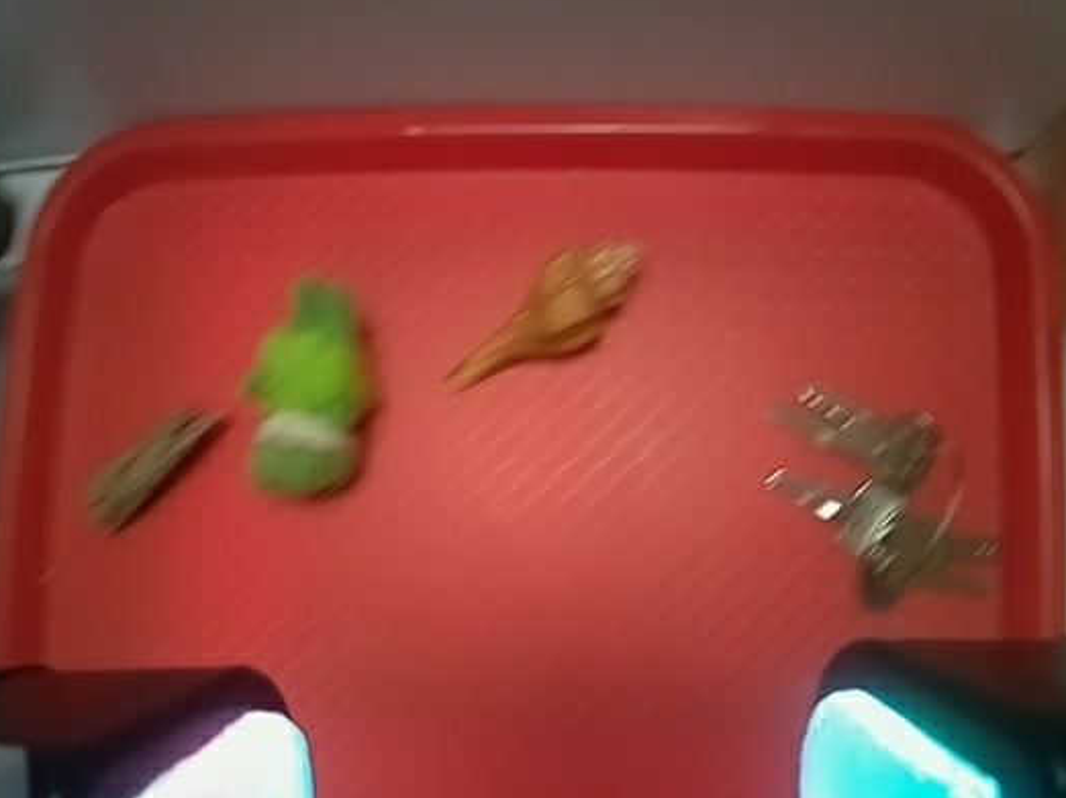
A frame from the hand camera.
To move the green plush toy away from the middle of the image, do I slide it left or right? Left.
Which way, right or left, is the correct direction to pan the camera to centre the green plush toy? Left.
